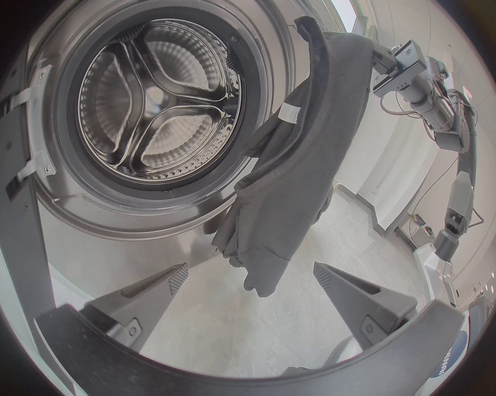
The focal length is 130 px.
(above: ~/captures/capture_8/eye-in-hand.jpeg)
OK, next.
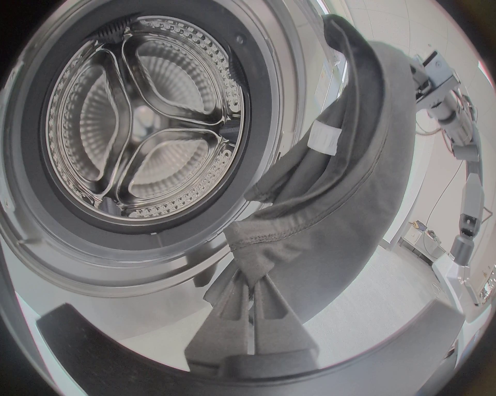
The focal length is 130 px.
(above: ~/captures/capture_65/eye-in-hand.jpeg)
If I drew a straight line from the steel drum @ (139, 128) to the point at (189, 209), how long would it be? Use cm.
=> 25.0
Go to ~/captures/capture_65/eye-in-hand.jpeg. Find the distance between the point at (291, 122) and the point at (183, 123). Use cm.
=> 30.2
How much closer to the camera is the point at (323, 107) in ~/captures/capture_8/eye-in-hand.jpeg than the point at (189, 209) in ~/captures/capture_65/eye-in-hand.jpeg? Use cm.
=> 12.7
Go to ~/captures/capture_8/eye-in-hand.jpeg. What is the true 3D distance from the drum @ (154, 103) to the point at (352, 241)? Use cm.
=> 142.7
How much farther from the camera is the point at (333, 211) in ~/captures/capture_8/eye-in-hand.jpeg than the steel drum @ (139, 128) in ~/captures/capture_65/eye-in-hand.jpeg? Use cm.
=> 97.6
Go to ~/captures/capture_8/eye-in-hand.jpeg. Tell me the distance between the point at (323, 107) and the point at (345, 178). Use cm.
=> 233.2
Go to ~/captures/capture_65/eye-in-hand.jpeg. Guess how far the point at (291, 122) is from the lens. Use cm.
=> 21.4
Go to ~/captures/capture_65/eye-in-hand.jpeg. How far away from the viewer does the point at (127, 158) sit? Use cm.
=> 27.3
